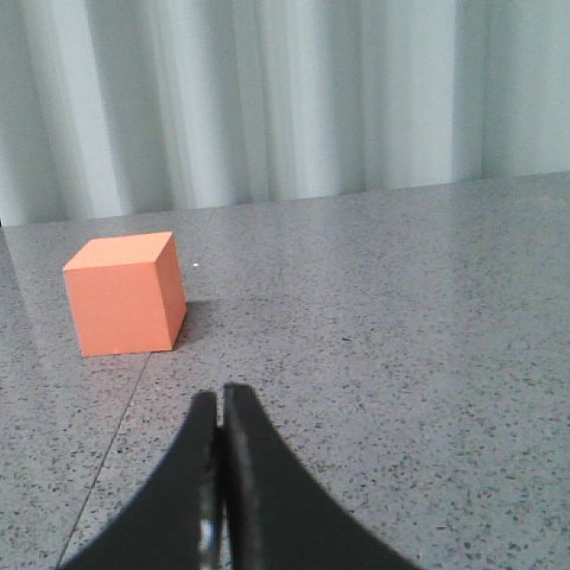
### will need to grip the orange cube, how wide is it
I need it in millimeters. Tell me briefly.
79 mm wide.

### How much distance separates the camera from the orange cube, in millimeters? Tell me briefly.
The camera is 361 mm from the orange cube.

